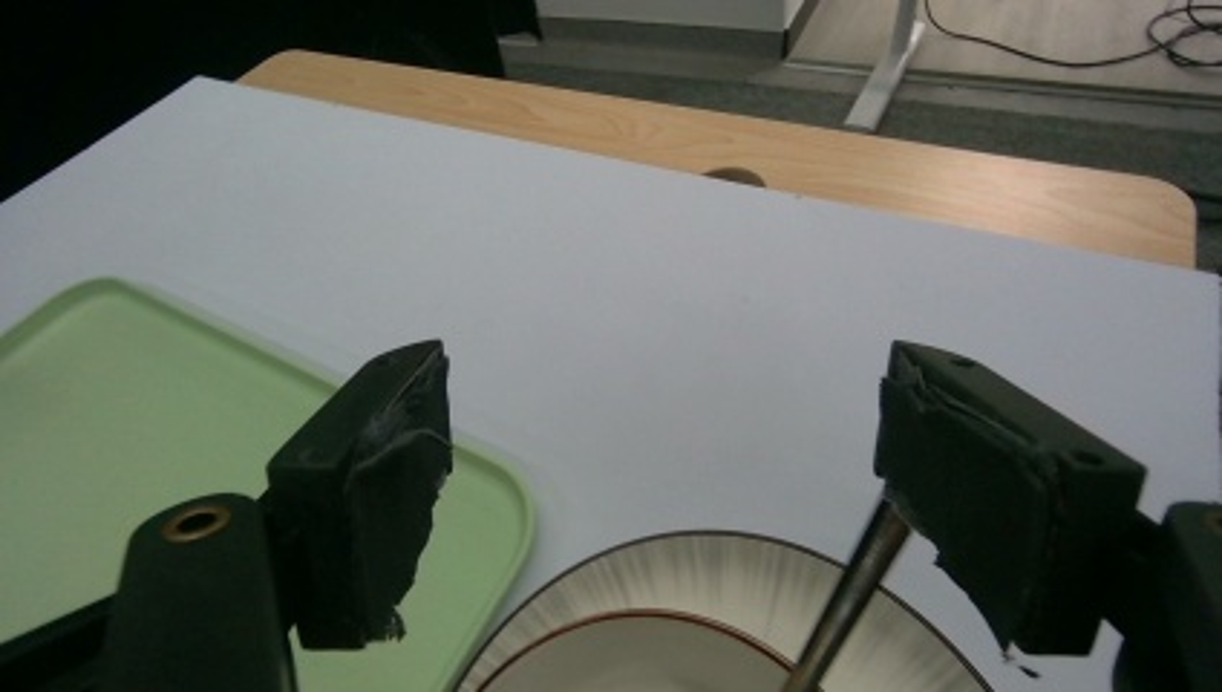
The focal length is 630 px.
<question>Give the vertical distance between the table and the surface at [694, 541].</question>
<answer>3.5 centimeters.</answer>
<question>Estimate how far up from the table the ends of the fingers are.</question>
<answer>16.0 centimeters.</answer>
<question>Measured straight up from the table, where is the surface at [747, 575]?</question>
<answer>2.8 centimeters.</answer>
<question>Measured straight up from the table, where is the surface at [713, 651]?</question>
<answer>7.2 centimeters.</answer>
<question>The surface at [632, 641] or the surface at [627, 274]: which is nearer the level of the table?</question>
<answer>The surface at [627, 274].</answer>
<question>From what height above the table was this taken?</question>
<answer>25.3 centimeters.</answer>
